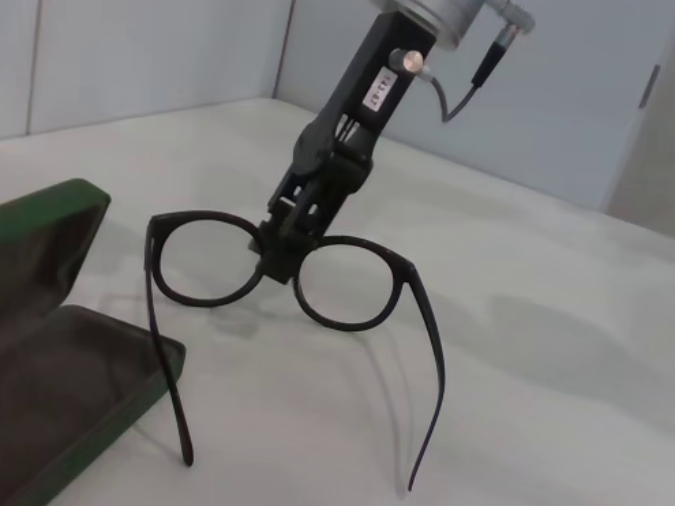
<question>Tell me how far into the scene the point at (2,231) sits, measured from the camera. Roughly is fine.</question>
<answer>12 inches</answer>
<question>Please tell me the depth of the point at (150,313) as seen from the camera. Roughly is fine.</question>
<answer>16 inches</answer>
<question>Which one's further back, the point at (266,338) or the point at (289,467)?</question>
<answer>the point at (266,338)</answer>
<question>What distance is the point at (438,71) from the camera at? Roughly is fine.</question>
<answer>35 inches</answer>
